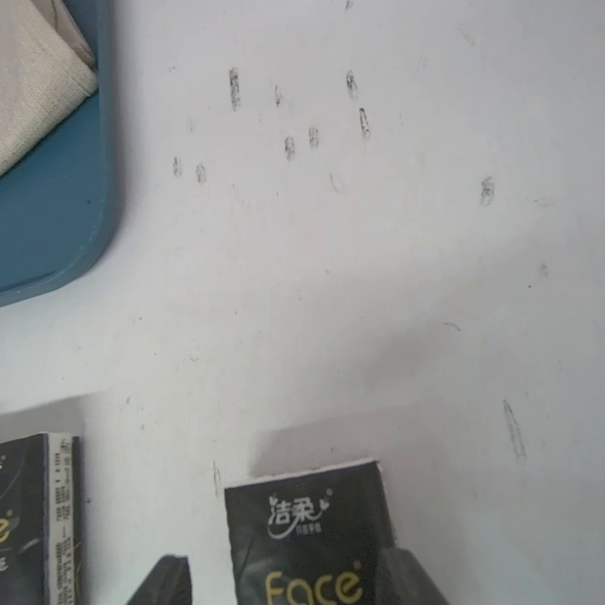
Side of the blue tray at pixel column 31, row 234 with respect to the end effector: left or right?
left
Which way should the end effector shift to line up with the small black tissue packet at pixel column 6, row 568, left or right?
left
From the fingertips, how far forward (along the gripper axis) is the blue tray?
4.8 inches
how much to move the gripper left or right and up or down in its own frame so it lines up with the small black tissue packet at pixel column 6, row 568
left: 3.2 inches, then down: 1.6 inches
